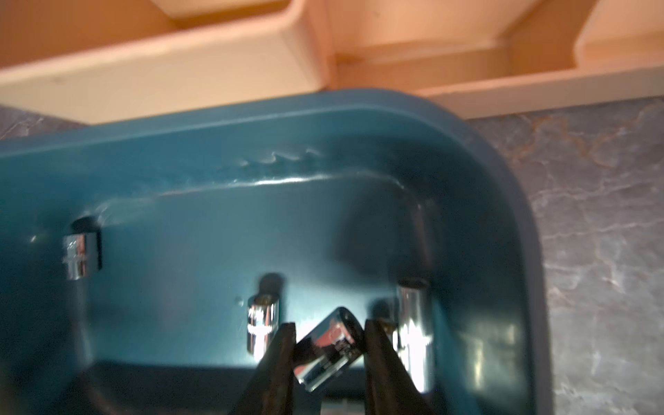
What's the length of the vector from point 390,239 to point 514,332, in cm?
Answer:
6.5 centimeters
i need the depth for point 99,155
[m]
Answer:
0.084 meters
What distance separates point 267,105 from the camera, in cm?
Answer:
6.7 centimeters
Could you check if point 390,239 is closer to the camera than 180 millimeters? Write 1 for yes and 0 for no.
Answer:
1
